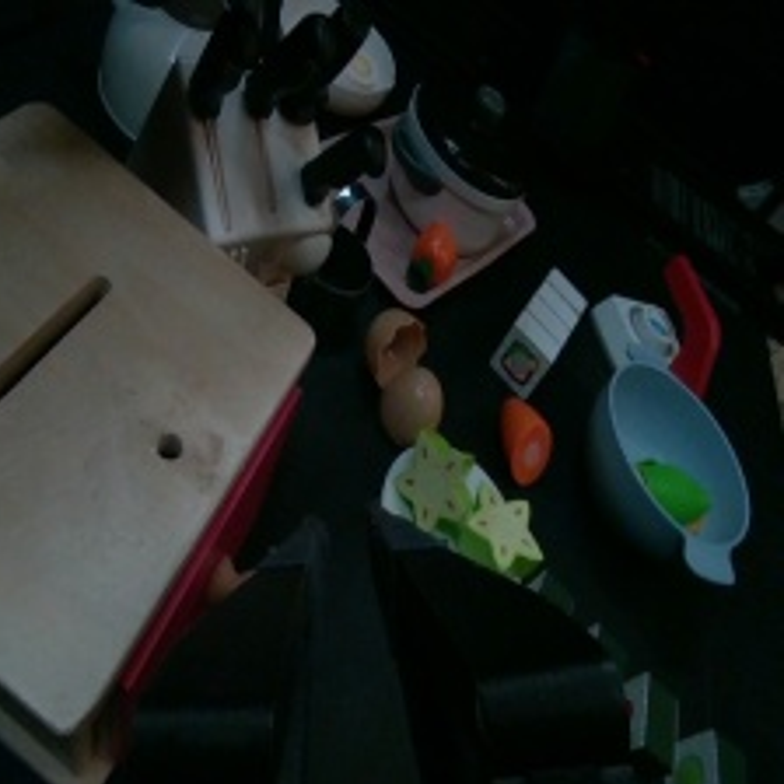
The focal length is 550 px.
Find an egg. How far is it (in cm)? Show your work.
Pixel: (411, 404)
Edge pixels: (383, 407), (442, 407)
Size in the image = 442 - 383 = 59 px
True size ≈ 5.0 cm
Depth = focal length * true size / size in the image = 550 * 5.0 / 59 = 46.6 cm
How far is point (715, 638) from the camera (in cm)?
50.9
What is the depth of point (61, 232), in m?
0.276
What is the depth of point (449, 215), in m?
0.594
